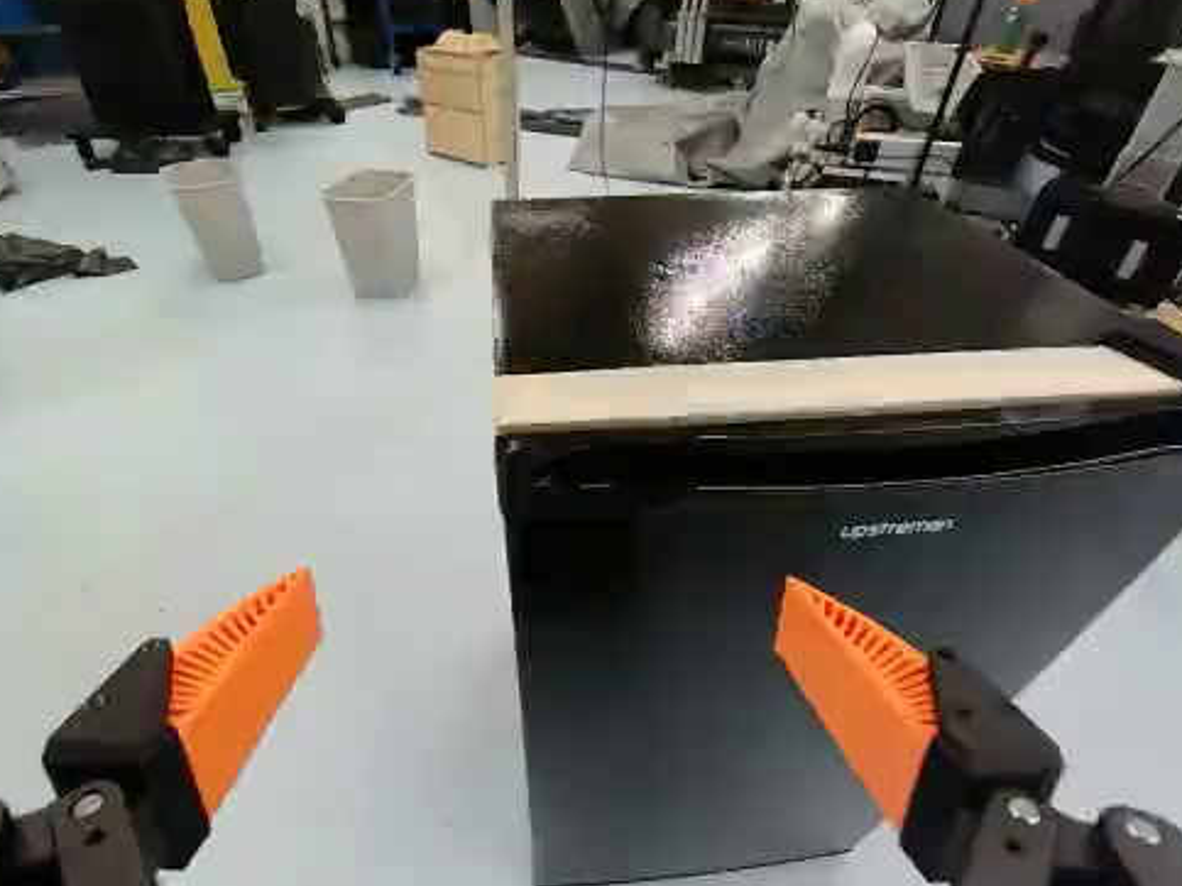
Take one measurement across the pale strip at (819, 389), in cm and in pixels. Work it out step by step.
Physical size ≈ 42.9 cm
Endpoints: (492, 406), (1164, 373)
Size in the image = √((1164 - 492)² + (406 - 373)²) = 673 px
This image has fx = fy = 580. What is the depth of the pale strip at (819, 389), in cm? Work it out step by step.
Depth = focal length · physical size / size in the image = 580 · 42.9 / 673 = 37.0 cm
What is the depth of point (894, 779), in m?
0.12
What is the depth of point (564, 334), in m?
0.40
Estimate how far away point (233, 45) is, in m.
4.08
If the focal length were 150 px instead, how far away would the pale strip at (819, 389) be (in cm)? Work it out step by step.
Depth = focal length · physical size / size in the image = 150 · 42.9 / 673 = 9.6 cm
